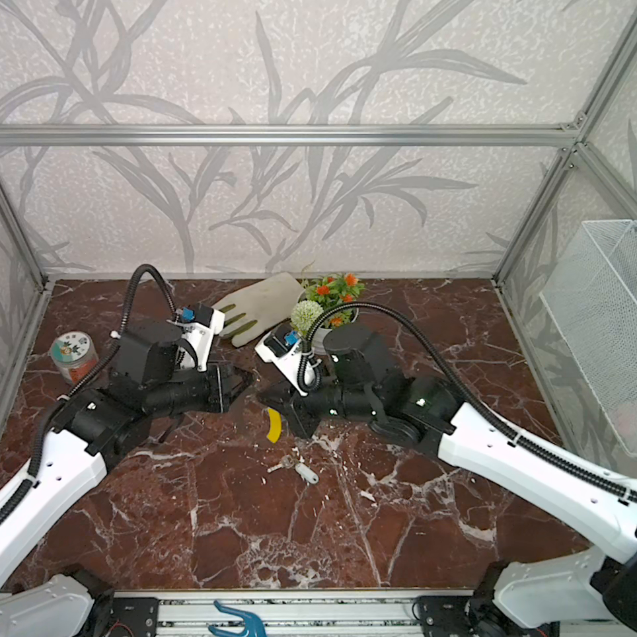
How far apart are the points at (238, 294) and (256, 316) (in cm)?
8.4
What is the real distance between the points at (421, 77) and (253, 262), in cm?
55.7
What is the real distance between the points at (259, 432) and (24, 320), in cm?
67.5
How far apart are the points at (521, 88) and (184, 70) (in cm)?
64.0
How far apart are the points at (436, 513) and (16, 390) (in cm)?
86.6
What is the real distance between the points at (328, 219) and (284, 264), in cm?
16.9
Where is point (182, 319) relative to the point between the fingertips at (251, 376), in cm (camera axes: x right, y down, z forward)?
-9.3, -8.6, -6.7
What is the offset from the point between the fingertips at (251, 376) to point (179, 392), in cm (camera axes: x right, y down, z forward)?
-9.1, 0.7, -11.5
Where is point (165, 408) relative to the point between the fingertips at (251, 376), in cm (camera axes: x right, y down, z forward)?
-10.6, 2.4, -12.7
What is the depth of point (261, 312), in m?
1.157
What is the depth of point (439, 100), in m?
0.947
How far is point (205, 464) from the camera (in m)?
0.928
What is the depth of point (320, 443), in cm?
95.4
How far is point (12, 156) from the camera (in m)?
1.019
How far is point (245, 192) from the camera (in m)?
1.103
